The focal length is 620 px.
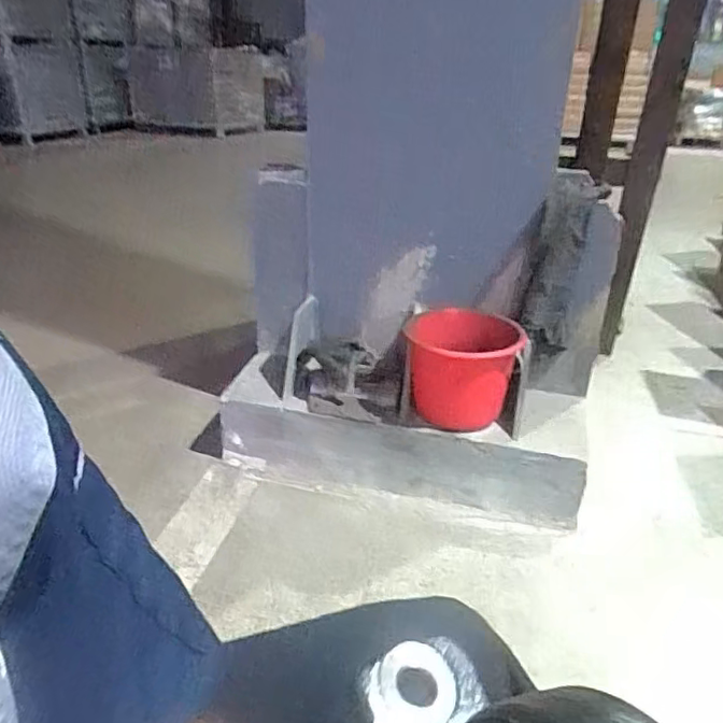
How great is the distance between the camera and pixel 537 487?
3.788 feet

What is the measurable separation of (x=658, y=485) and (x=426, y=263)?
66.8 cm

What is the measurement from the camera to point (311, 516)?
120.4 cm

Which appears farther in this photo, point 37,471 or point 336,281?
point 336,281

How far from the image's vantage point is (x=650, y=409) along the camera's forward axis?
1.616 meters

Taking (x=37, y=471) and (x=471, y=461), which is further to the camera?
(x=471, y=461)

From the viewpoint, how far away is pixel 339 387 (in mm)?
1248

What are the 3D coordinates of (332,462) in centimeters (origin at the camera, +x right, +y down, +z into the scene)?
(-5.7, 20.3, 125.8)

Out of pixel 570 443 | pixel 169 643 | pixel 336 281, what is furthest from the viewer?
pixel 336 281

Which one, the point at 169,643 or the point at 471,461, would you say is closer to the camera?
the point at 169,643

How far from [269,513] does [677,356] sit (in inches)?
54.90

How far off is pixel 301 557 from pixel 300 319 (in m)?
0.511

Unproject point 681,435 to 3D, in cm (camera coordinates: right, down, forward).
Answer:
(76.7, 17.7, 149.6)

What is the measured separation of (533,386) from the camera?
1.309 m

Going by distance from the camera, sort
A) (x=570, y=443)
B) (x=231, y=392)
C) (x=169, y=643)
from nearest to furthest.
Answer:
1. (x=169, y=643)
2. (x=570, y=443)
3. (x=231, y=392)

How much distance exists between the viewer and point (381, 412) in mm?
1240

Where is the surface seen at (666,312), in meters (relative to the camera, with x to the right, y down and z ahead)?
(1.121, -0.180, 2.297)

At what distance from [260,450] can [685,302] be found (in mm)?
1782

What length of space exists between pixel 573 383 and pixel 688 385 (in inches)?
23.72

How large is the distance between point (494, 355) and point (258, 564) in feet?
1.786

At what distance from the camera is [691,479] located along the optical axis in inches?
51.78

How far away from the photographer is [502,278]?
1282 millimetres

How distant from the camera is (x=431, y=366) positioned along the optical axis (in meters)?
1.120
